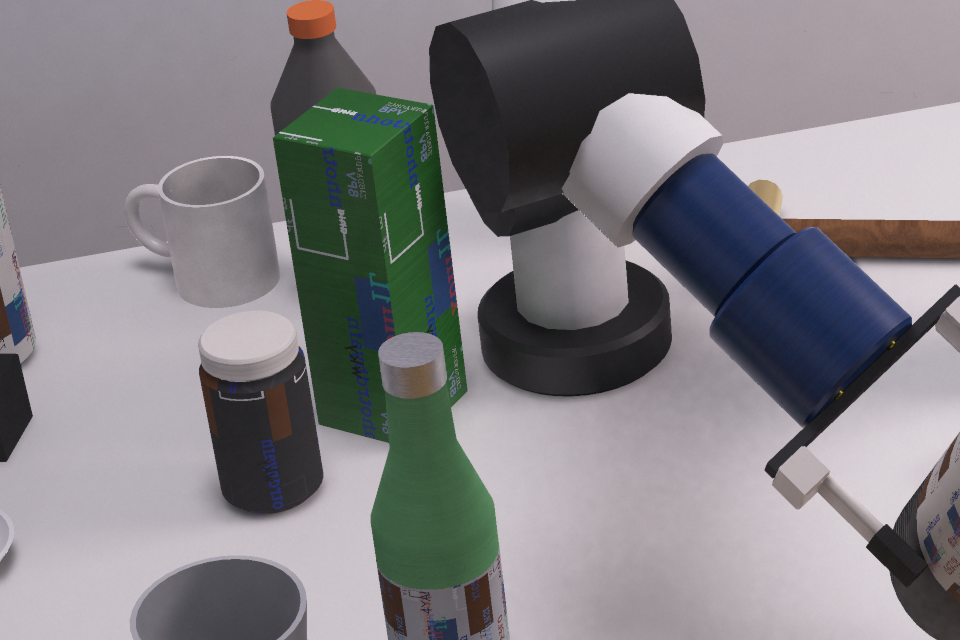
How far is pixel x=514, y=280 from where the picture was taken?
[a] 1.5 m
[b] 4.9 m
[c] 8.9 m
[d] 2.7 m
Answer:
a
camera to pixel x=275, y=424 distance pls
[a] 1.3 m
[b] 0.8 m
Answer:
a
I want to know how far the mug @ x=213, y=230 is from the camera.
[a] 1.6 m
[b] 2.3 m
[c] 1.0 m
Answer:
a
